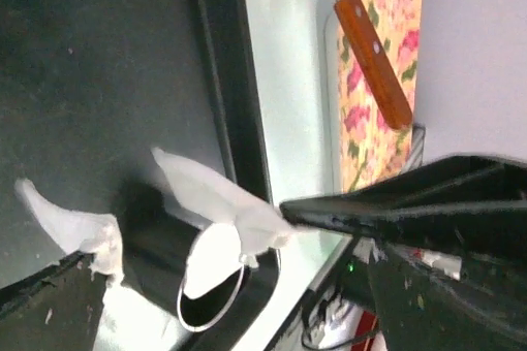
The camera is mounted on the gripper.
fingertip-to-black tray at (9,62) distance = 138 millimeters
the wooden handle at (360,31) horizontal offset from tool tip = right: 92 millimeters
fingertips to the wooden handle at (360,31) along approach axis = 231 millimeters
